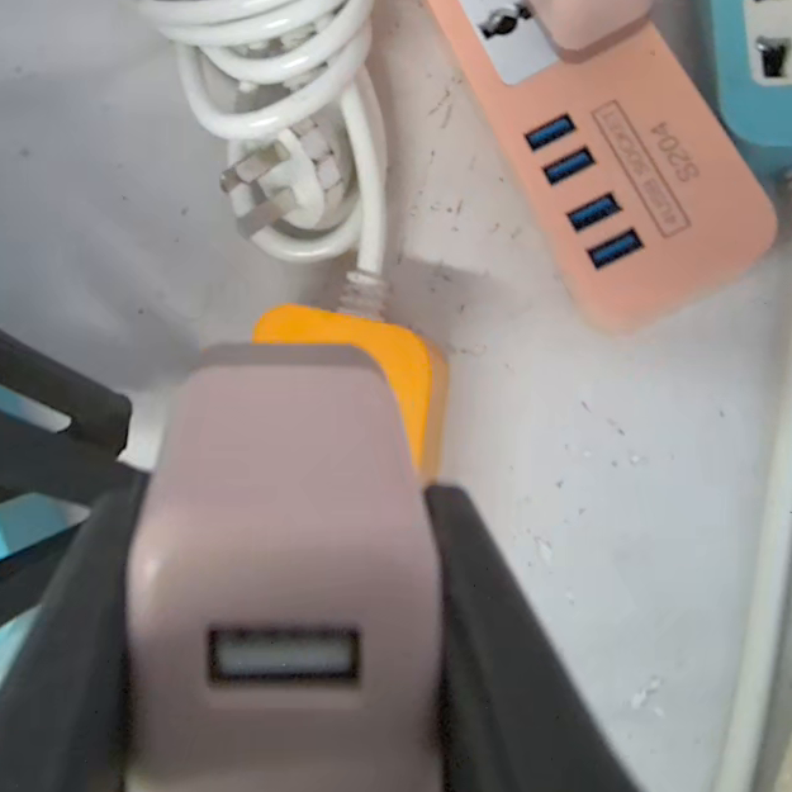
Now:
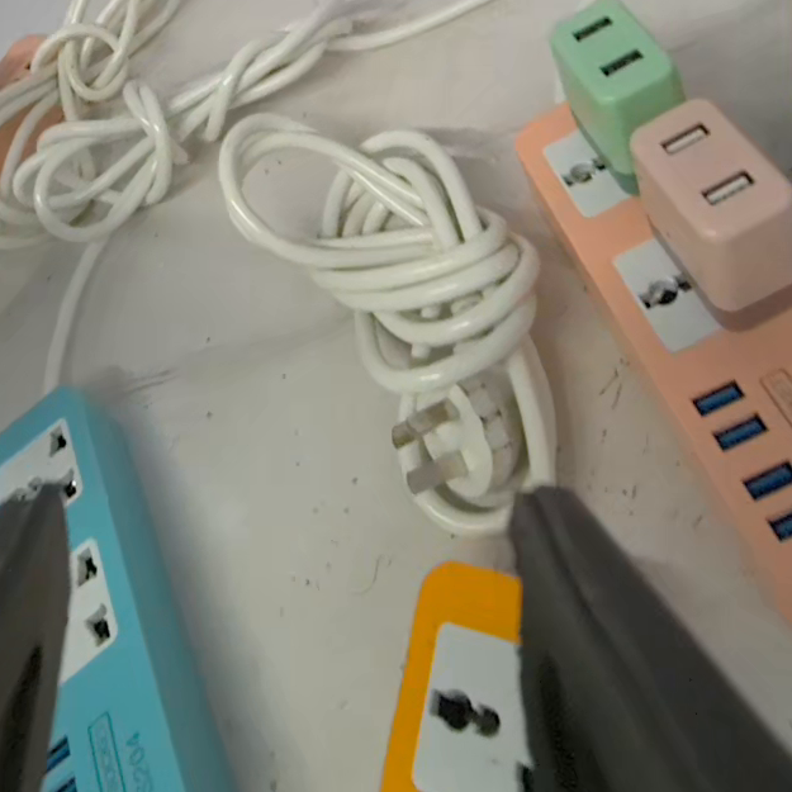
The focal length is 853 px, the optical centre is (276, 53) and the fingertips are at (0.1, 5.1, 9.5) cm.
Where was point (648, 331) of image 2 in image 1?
[484, 61]
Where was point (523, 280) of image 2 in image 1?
[360, 8]
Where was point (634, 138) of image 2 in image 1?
out of view
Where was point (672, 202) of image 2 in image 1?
out of view
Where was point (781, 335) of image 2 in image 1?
[616, 65]
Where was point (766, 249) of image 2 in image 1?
out of view
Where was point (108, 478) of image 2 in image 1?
out of view
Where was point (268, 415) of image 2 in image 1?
[89, 148]
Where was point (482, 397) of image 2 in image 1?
[314, 137]
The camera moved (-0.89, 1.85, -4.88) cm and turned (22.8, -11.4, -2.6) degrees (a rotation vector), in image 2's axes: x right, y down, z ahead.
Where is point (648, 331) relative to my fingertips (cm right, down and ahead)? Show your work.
In image 1: (484, 61)
Lens distortion: small, but non-square pixels can throw off triangulation
Depth by eye ≈ 24.9 cm
Right of the camera ≈ 10.9 cm
Down from the camera ≈ 7.6 cm
Offset = (right, down, depth) - fingertips = (10.9, 7.6, 24.9) - (0.1, 5.1, 9.5) = (10.8, 2.5, 15.4) cm
Between the fingers? no
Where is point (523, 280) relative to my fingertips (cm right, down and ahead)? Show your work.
In image 1: (360, 8)
Lens distortion: small, but non-square pixels can throw off triangulation
Depth by eye ≈ 27.5 cm
Right of the camera ≈ 8.0 cm
Down from the camera ≈ 6.9 cm
Offset = (right, down, depth) - fingertips = (8.0, 6.9, 27.5) - (0.1, 5.1, 9.5) = (7.9, 1.8, 18.0) cm
Between the fingers? no
